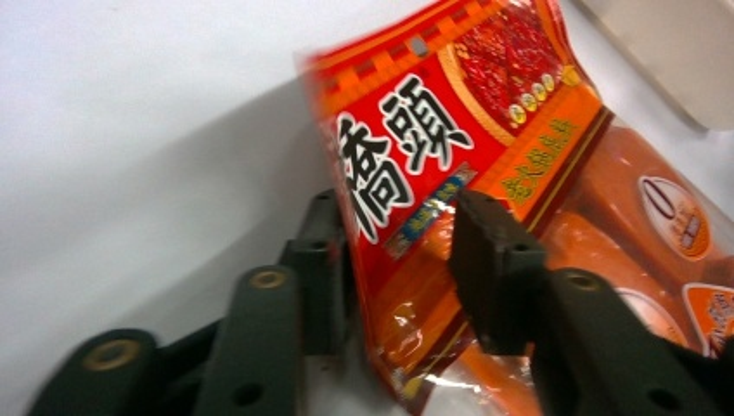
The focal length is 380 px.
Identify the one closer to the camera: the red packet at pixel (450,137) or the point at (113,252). the point at (113,252)
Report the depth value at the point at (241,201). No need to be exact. 4 in
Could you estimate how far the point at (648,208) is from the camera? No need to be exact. 5 in
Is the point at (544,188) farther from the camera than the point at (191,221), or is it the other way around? the point at (544,188)
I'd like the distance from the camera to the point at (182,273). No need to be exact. 4 in
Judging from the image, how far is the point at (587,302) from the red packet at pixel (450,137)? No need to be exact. 3 in
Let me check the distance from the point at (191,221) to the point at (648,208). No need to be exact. 6 in
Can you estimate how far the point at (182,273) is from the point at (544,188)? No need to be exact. 5 in
